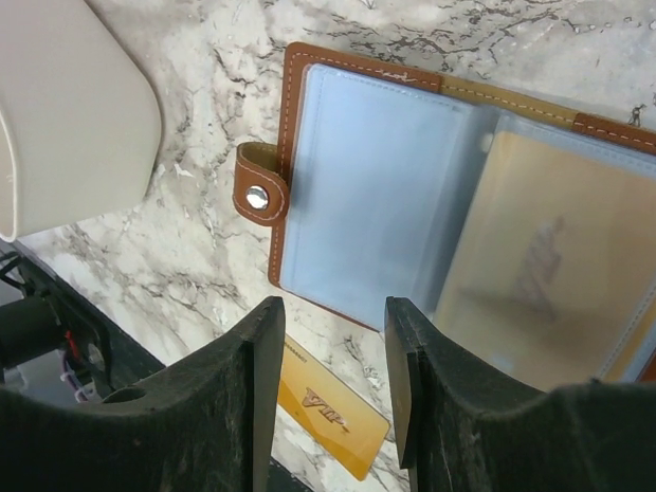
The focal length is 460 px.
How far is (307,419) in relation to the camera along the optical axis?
26.5cm

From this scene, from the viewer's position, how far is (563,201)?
0.127 metres

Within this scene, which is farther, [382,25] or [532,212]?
[382,25]

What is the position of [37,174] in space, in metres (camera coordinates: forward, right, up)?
(0.228, -0.139, 0.034)

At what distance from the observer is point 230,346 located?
0.099 m

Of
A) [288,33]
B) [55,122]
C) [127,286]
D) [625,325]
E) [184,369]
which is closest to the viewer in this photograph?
[184,369]

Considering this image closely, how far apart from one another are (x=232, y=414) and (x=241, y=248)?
0.178 metres

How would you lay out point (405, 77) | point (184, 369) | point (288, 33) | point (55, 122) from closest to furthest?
point (184, 369)
point (405, 77)
point (288, 33)
point (55, 122)

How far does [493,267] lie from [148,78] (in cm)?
22.4

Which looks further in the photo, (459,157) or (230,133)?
(230,133)

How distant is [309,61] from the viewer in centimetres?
16.0

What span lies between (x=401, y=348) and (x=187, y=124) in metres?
0.200

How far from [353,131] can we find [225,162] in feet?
0.354

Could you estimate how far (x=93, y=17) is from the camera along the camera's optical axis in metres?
0.276

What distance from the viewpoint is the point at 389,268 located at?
17.1 centimetres

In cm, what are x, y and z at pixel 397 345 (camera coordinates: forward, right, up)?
(12.3, 1.9, -2.7)

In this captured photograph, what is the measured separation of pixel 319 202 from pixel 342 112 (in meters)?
0.035

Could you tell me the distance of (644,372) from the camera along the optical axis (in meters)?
0.129

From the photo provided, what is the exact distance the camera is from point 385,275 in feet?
0.570

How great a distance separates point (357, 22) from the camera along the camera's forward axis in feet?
0.549

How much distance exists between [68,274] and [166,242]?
0.720 ft

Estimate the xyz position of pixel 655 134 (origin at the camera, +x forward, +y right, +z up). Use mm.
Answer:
(112, 84, 29)

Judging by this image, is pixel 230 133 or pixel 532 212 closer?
pixel 532 212
